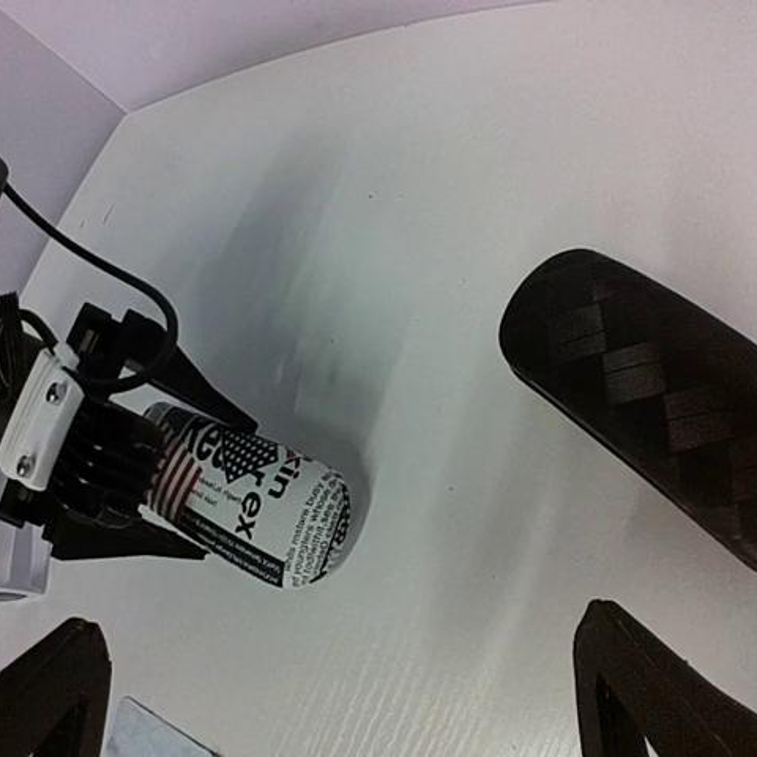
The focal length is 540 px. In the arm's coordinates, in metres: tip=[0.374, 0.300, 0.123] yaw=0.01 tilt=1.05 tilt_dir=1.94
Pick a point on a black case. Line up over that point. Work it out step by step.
Black case: pixel (675, 428)
Going straight down, the gripper lands at: (503, 638)
Error right in the image ≈ 0.078 m
Error up in the image ≈ 0.058 m
Image right, in the arm's axes = (cos(yaw), sin(yaw)) = (cos(0.01), sin(0.01)) = (1.000, 0.010)
Image up, in the arm's axes = (-sin(yaw), cos(yaw)) = (-0.010, 1.000)
Move = error right × image right + error up × image up = 0.078 × (1.000, 0.010) + 0.058 × (-0.010, 1.000) = (0.077, 0.059) m
Goal = tip + move = (0.374, 0.300) + (0.077, 0.059) = (0.451, 0.359) m
Length of the move = √(0.077² + 0.059²) = 0.097 m
Lined up to begin with (within 0.02 m)? 0.097 ≥ 0.02, so no
